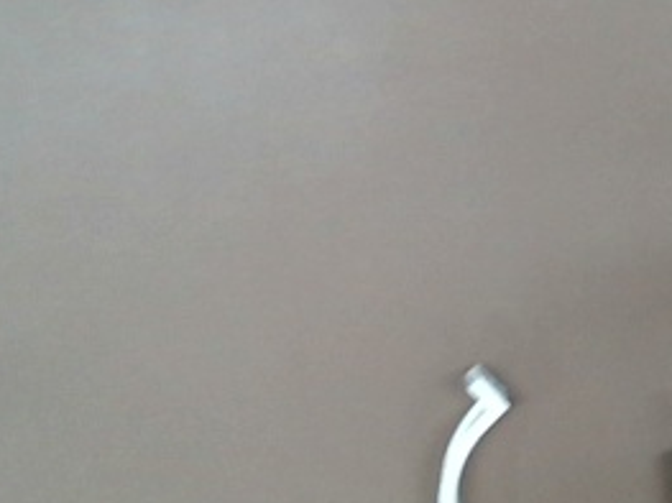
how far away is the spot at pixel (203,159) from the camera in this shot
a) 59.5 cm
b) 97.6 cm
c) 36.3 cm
a) 59.5 cm
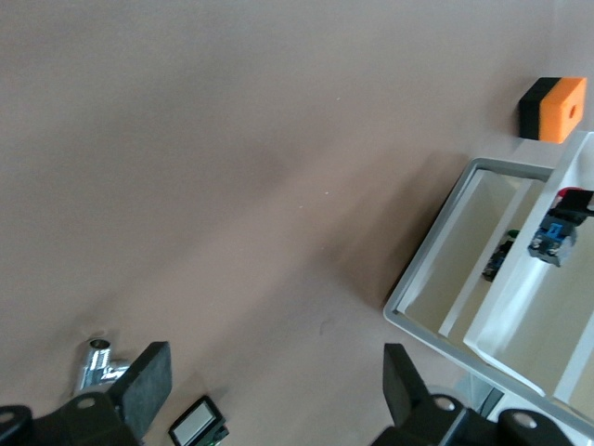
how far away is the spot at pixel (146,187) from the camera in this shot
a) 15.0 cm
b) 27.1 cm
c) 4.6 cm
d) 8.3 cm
b) 27.1 cm
